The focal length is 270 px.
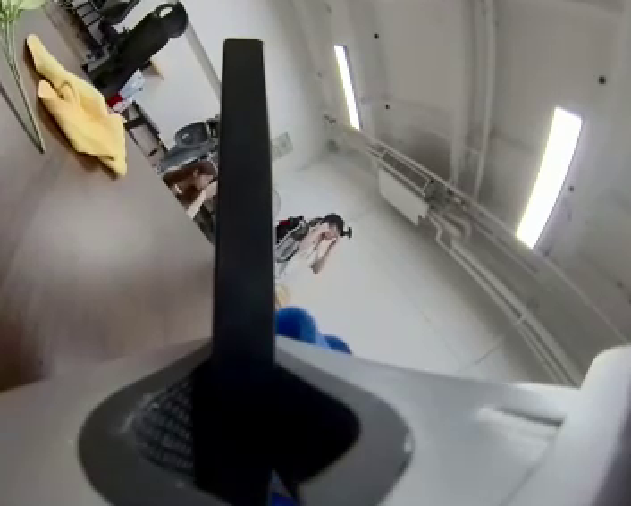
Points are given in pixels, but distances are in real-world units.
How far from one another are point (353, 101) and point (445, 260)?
2530mm

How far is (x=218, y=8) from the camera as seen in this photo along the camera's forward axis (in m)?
2.756

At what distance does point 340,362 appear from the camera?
9.2 centimetres

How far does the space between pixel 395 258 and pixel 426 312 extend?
0.850m

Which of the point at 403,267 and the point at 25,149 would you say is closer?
the point at 25,149

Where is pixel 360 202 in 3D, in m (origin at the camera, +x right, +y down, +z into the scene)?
(0.770, -0.827, 4.655)

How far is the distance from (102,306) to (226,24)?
14.788 feet

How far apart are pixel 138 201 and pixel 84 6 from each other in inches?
163.98

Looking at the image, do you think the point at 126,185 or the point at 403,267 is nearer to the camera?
the point at 126,185

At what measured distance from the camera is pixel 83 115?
0.255 metres

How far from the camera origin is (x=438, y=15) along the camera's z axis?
220.4cm

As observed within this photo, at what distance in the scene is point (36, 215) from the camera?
0.149 metres

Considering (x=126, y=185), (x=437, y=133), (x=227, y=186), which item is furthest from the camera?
(x=437, y=133)

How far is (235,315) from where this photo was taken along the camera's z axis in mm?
79

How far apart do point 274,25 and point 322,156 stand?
2757mm

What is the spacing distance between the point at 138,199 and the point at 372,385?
475 millimetres

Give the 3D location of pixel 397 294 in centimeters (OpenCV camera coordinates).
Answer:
(107.3, 53.9, 367.9)

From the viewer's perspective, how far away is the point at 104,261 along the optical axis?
23.5cm

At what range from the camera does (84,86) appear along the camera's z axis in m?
0.267

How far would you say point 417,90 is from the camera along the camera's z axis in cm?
320.7

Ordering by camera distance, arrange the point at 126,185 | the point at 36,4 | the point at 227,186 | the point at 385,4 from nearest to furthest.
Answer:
the point at 227,186 → the point at 36,4 → the point at 126,185 → the point at 385,4

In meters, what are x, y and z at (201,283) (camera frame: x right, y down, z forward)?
(-0.247, 0.074, 0.562)
